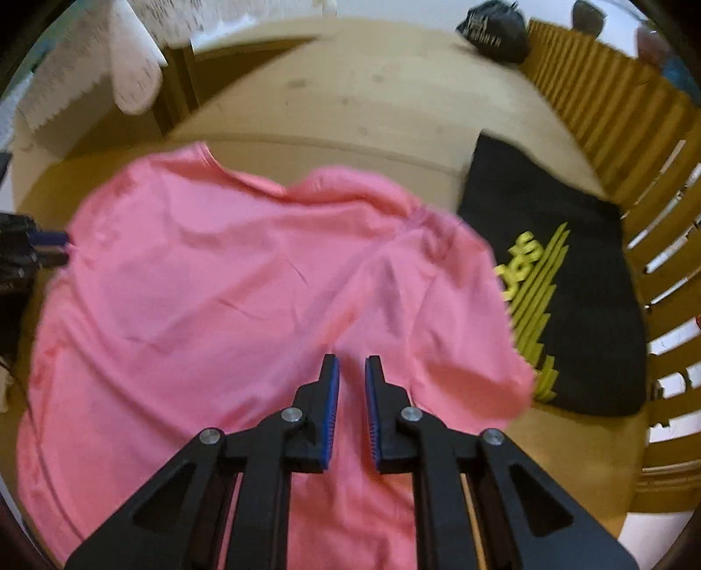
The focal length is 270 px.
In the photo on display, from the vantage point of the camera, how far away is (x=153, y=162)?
23.7cm

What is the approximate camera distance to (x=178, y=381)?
0.15 m

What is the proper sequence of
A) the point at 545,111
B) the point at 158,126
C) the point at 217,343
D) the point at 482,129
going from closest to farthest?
the point at 217,343, the point at 482,129, the point at 545,111, the point at 158,126

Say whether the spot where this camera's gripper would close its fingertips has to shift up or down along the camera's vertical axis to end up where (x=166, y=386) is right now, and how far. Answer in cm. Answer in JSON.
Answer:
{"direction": "down", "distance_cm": 2.9}

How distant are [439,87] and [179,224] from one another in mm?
482

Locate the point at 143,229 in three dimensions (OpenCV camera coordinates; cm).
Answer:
(-20.6, -6.1, 20.2)

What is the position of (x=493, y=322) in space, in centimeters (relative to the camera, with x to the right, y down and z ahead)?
(9.0, 2.0, 15.3)

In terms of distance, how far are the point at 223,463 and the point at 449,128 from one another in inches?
15.72

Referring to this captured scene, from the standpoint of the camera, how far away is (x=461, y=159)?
26.8 cm

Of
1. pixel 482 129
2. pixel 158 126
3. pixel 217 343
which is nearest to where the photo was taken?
pixel 217 343

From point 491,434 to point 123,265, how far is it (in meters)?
0.29

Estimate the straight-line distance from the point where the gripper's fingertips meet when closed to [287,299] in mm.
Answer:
74

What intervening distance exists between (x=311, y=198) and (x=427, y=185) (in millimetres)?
115

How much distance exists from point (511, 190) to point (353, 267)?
17.5 cm

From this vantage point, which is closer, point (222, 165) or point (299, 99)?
point (222, 165)

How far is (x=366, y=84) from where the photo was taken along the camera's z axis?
0.36 metres

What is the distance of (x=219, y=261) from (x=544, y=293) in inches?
10.26

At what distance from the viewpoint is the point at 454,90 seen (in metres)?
0.38

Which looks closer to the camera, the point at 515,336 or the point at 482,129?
the point at 515,336

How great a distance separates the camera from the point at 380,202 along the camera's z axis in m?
0.21

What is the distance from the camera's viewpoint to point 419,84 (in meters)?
0.38

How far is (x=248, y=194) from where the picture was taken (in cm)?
22.1

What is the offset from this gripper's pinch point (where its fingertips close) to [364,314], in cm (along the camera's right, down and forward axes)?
(0.7, -2.2, 3.0)

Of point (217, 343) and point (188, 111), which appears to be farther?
point (188, 111)

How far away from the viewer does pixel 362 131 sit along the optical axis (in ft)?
0.92

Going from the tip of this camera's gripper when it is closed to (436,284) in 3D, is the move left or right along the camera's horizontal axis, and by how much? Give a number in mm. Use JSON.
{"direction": "right", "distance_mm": 54}

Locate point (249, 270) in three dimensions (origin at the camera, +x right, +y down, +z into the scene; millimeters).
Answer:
(-74, -15, 186)
